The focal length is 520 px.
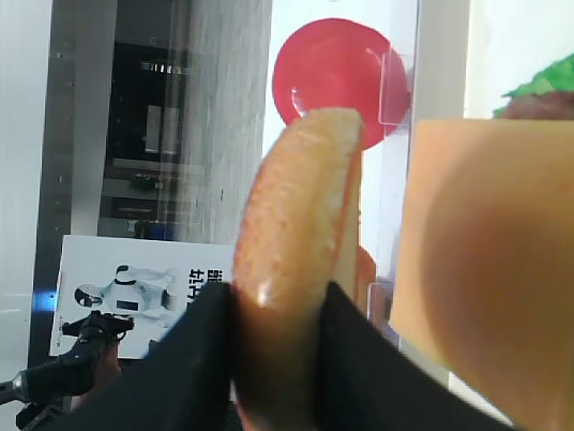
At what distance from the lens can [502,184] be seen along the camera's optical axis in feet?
0.520

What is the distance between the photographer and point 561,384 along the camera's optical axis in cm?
13.8

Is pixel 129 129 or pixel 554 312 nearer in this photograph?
pixel 554 312

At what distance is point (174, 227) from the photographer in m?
6.715

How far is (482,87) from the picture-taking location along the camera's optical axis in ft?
0.847

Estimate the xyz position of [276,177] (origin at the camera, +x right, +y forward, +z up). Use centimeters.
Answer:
(-0.2, 11.2, 0.8)

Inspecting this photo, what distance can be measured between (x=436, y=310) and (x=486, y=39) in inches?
5.66

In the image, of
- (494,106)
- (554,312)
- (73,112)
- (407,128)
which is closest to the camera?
(554,312)

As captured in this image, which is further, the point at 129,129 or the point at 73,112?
the point at 129,129

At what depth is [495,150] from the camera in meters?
0.163

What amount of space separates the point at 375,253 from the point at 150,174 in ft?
21.410

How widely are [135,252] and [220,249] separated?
17.50 inches

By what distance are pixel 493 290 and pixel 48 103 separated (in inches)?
249.55

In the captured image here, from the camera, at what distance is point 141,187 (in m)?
6.586

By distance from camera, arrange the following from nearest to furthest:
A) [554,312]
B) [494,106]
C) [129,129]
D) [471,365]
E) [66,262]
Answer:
[554,312]
[471,365]
[494,106]
[66,262]
[129,129]

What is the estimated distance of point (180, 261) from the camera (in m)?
2.713

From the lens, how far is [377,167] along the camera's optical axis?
375mm

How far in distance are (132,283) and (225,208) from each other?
2.752 m

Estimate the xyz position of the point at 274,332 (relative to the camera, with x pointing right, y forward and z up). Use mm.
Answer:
(-2, 101, -23)

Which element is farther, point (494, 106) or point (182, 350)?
point (494, 106)

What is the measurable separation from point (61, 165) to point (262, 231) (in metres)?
6.432

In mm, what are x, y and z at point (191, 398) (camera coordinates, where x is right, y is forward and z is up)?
(-13, 73, -25)

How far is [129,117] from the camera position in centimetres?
643.9
